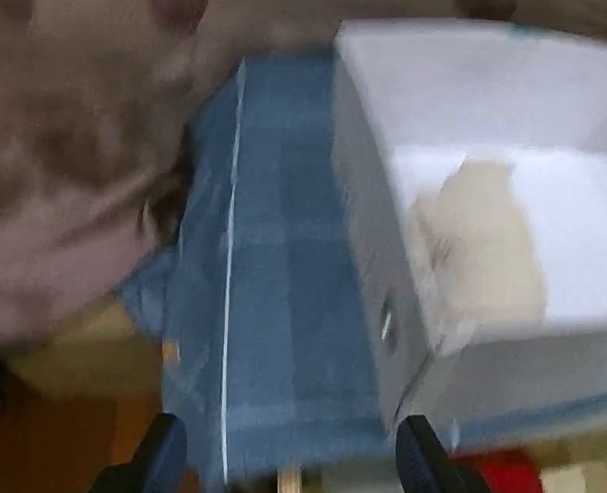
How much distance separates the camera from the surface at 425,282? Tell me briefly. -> Looks like 16.1 centimetres.
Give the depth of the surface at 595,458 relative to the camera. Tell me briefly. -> The depth is 33.4 centimetres.
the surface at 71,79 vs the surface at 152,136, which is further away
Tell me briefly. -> The farther one is the surface at 152,136.
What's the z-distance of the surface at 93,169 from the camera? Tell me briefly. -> Its depth is about 53.2 centimetres.
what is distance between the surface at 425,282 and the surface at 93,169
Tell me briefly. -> Just about 48.9 centimetres.
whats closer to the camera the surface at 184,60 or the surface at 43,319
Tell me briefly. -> That would be the surface at 184,60.
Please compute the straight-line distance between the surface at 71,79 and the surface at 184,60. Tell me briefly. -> Around 11.7 centimetres, point to point.
